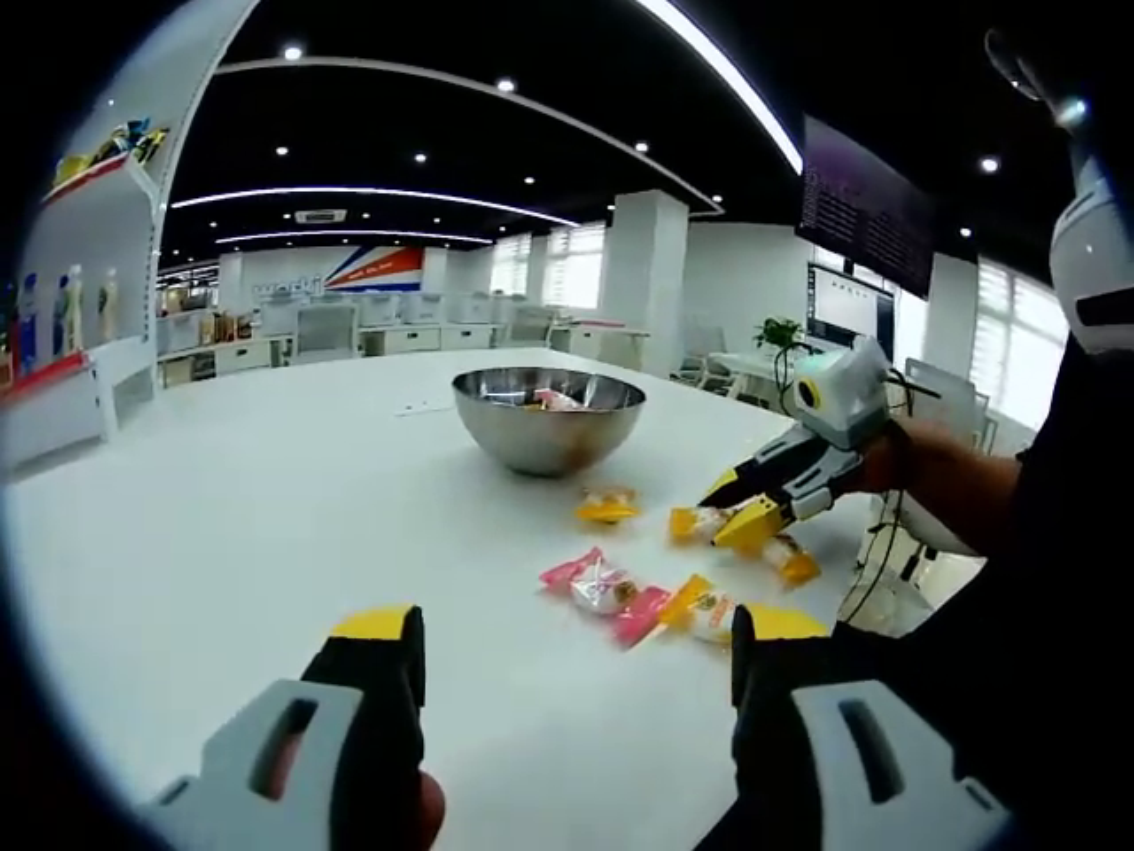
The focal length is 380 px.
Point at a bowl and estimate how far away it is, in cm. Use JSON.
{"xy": [534, 442], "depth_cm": 31.1}
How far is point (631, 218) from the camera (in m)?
4.093
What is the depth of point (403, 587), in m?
0.206
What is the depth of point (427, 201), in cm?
483.6
